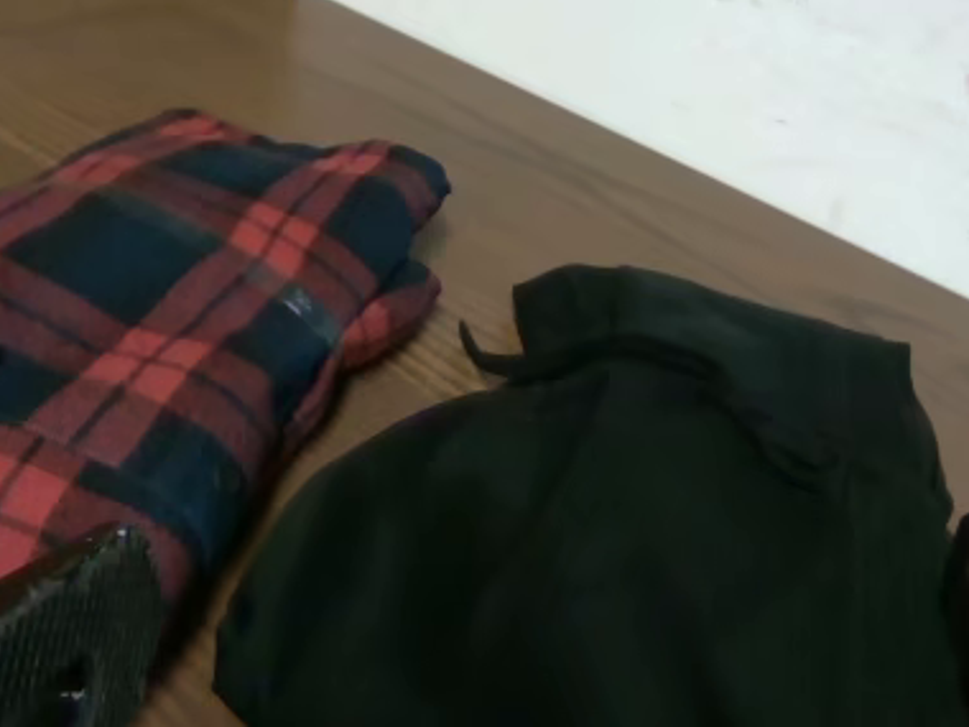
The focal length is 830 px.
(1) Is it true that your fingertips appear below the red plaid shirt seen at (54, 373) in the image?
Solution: Yes.
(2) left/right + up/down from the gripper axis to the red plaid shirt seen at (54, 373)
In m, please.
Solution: In the tool frame, pointing the fingers straight at the red plaid shirt seen at (54, 373) calls for a shift of 0.138 m left and 0.060 m down.
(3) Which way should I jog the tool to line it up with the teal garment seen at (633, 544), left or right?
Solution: Right.
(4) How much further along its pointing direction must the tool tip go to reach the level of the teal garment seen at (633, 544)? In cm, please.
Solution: 11.8 cm forward.
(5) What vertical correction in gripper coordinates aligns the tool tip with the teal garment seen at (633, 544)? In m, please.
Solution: For the arm to point straight at the teal garment seen at (633, 544), its up/down shift in the tool frame is 0.113 m down.
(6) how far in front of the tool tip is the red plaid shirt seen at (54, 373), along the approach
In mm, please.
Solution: The red plaid shirt seen at (54, 373) is 129 mm ahead.
